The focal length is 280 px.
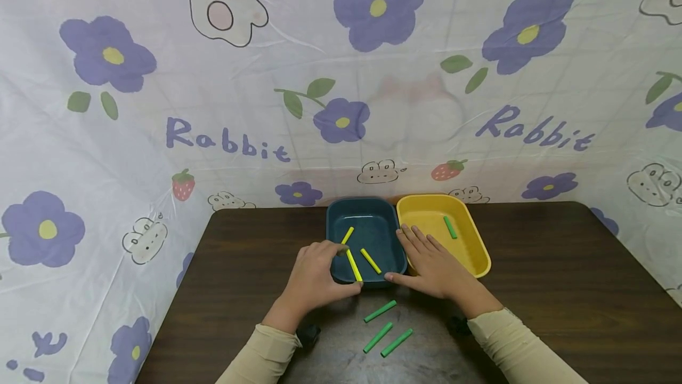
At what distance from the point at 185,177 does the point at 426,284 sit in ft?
1.912

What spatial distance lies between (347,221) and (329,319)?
0.259m

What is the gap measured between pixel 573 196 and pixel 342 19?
2.428 ft

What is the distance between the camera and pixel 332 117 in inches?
20.28

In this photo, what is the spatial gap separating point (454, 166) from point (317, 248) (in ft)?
1.215

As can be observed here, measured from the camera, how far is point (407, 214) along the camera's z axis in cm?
74.3

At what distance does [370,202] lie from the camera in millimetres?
758

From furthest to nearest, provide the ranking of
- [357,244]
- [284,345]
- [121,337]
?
[357,244], [121,337], [284,345]

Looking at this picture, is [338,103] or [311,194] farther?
[311,194]

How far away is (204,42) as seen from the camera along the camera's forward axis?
41.7cm

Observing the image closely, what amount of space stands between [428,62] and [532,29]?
0.483 ft

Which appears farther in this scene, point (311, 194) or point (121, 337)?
point (311, 194)

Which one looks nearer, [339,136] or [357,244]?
[339,136]

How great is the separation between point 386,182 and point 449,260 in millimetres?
237

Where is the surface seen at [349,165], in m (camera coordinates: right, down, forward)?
(0.028, -0.063, 0.613)

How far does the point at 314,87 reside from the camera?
18.54 inches

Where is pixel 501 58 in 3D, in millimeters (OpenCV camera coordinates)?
(256, -229, 431)

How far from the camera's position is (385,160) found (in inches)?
23.93

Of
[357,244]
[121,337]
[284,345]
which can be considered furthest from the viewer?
[357,244]

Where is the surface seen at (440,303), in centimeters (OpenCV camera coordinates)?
(20.6, 24.6, 55.1)

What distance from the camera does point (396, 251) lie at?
0.640 m

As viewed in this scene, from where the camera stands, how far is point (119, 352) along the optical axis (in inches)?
17.65

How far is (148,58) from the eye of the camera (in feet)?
1.456
